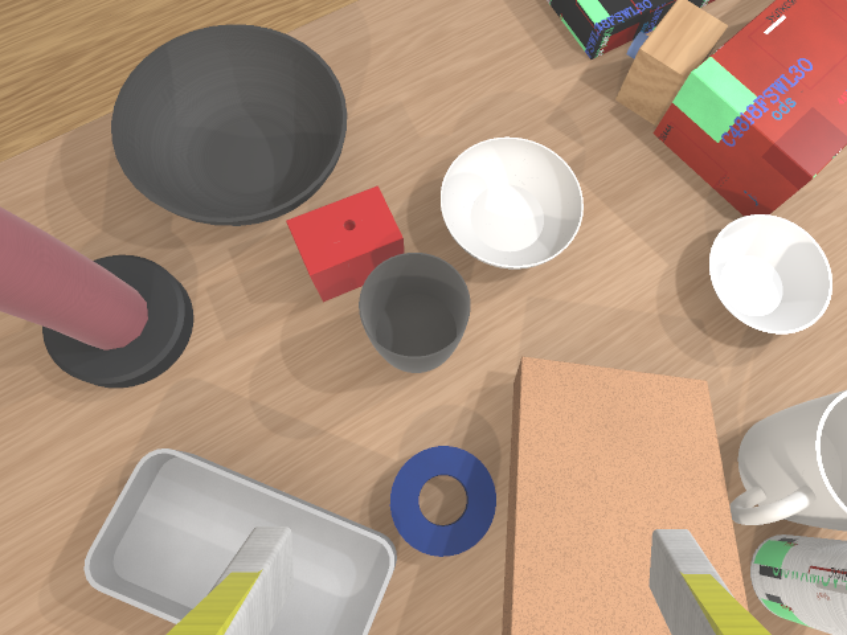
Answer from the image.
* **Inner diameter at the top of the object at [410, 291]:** 66 mm
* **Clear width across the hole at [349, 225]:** 8 mm
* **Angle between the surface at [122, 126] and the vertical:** 15°
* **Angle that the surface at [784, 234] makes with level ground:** 57°
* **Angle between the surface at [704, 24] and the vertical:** 90°
